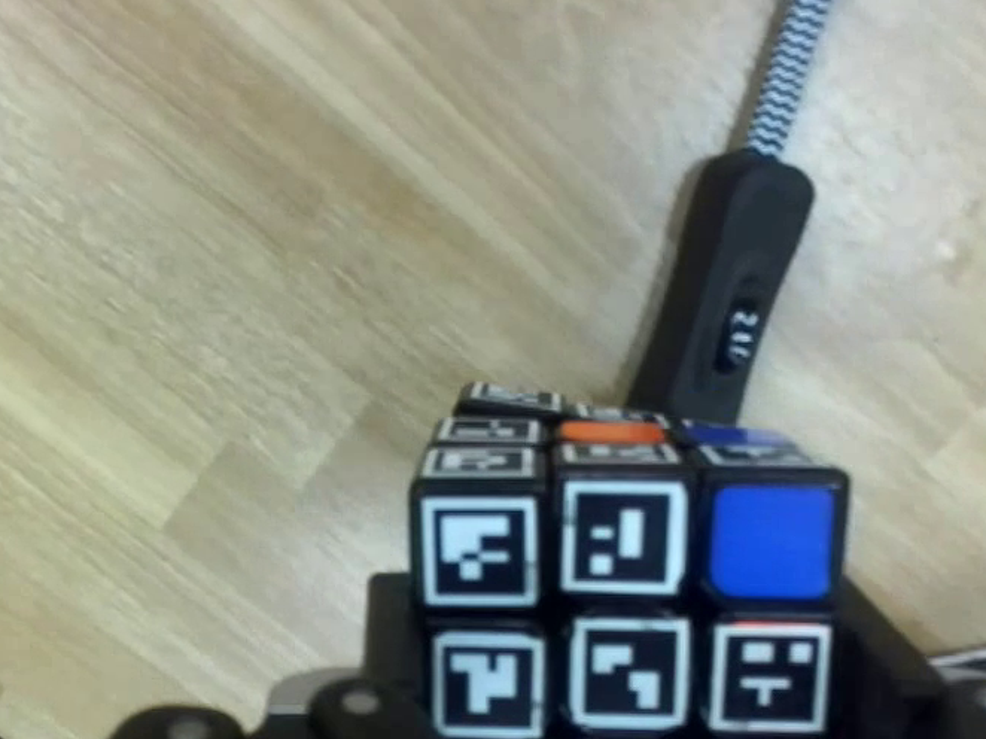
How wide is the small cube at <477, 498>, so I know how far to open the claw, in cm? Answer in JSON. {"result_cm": 1.7}
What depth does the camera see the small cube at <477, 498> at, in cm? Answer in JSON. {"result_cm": 13.8}
